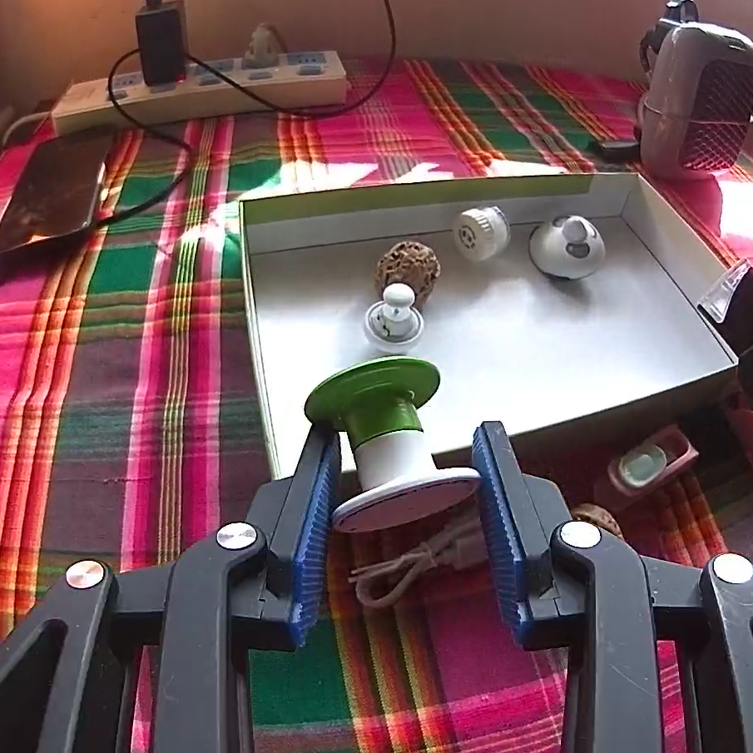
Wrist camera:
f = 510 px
How wide should I open the fingers to get around the round white cap at (481, 233)? Answer in a sentence.
Answer:
The real width of the round white cap at (481, 233) is roughly 3 centimetres.
i need the depth for the power strip at (205, 91)
Answer in a sentence.
Answer:
Along the camera's viewing axis, the power strip at (205, 91) is 36 centimetres out.
Checking: how far is the round white cap at (481, 233) from the brown nut at (408, 265)? Answer in a sentence.
Answer:
A straight line from the round white cap at (481, 233) to the brown nut at (408, 265) would be 5 centimetres long.
closer to camera: the checked cloth at (71, 373) or the black block at (749, 306)? Answer in a sentence.
Answer:
Between the checked cloth at (71, 373) and the black block at (749, 306), the one more in the foreground is the black block.
Would you say the small grey heater at (700, 91) or the brown nut at (408, 265) is farther from the camera? Answer in a sentence.
Answer:
In this photo, of the small grey heater at (700, 91) and the brown nut at (408, 265), the more distant one is the small grey heater.
The small white knob at (393, 314) and the round white cap at (481, 233): which of them is farther from the lens? Answer in a sentence.
Answer:
In terms of distance to the camera, between the small white knob at (393, 314) and the round white cap at (481, 233) the larger belongs to the round white cap.
